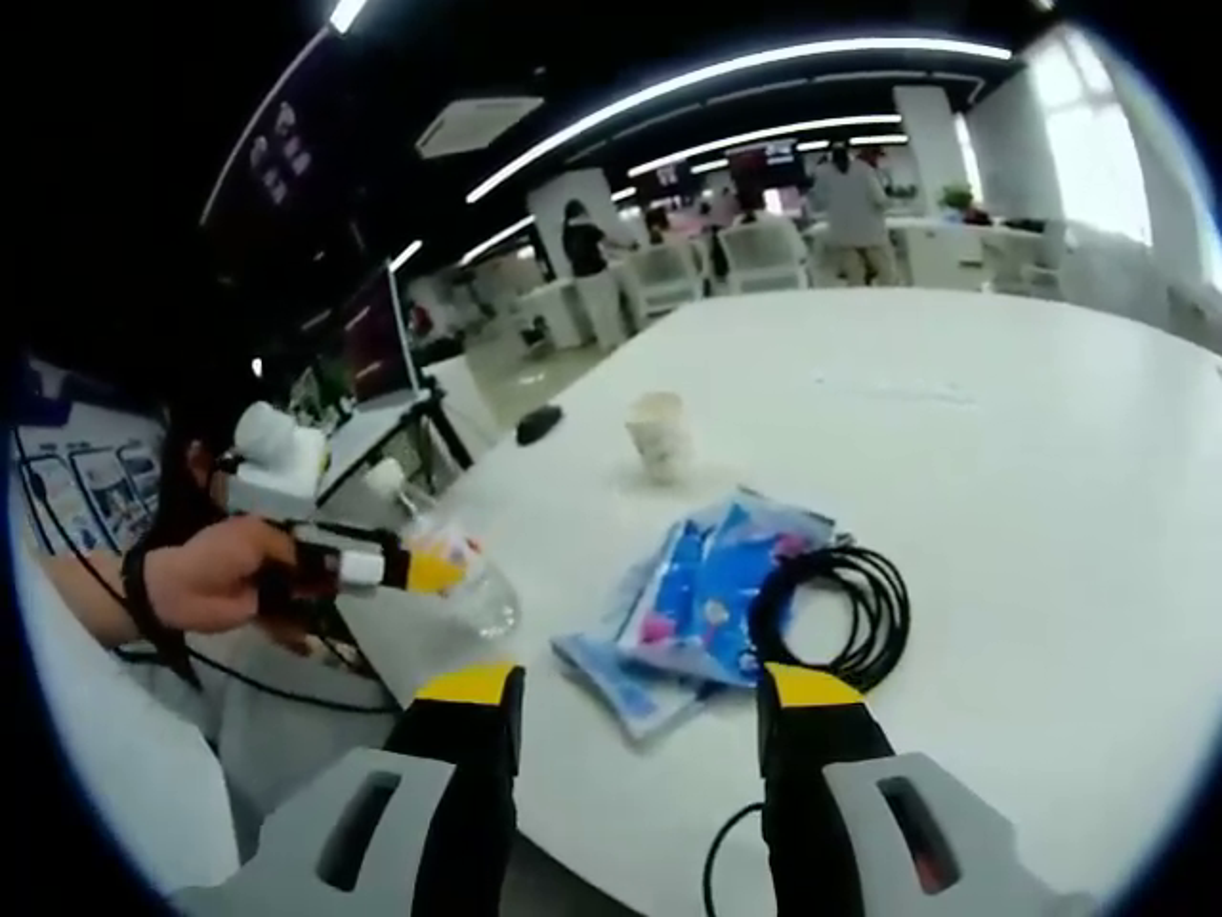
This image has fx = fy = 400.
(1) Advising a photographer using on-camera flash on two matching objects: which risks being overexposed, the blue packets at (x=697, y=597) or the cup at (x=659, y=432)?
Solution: the blue packets
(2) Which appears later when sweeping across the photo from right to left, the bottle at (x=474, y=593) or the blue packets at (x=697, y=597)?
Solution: the bottle
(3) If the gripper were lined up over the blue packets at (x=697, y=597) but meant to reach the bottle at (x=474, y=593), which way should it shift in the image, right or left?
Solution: left
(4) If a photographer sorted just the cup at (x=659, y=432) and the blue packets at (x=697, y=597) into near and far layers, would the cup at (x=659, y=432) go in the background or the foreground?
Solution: the background
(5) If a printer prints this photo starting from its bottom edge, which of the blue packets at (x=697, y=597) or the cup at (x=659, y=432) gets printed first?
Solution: the blue packets
